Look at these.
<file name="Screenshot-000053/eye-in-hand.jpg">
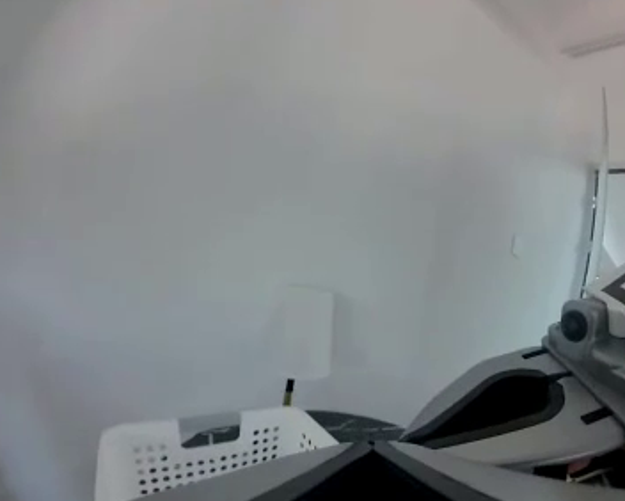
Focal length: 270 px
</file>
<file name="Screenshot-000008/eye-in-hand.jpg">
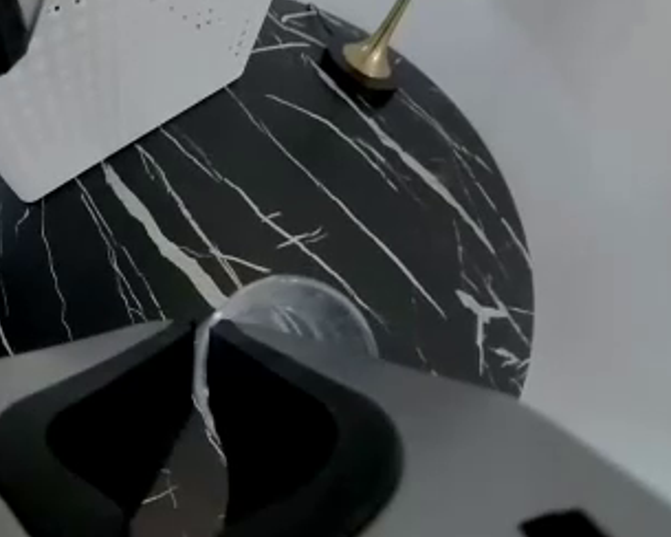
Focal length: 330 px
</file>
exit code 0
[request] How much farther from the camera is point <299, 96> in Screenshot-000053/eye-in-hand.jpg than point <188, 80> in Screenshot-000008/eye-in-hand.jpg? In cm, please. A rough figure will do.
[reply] 44 centimeters
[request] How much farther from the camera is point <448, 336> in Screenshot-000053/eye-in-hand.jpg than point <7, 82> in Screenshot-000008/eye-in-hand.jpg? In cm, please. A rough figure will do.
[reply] 74 centimeters
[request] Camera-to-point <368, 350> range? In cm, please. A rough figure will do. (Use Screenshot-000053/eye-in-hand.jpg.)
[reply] 75 centimeters
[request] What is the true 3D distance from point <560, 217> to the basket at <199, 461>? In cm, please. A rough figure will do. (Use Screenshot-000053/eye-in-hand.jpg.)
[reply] 171 centimeters
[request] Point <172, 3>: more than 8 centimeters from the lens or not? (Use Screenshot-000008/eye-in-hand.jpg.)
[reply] Yes
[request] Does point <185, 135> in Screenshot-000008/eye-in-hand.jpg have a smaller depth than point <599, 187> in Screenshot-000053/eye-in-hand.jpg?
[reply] Yes
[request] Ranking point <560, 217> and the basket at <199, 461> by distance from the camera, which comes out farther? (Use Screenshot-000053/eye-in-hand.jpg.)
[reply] Point <560, 217>
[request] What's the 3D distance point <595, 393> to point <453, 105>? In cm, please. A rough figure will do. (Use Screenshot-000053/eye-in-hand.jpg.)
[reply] 105 centimeters
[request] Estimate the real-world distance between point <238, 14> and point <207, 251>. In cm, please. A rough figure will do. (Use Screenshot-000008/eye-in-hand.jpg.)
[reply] 23 centimeters
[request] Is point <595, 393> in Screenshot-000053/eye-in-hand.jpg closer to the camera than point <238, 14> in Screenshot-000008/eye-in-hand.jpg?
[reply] Yes
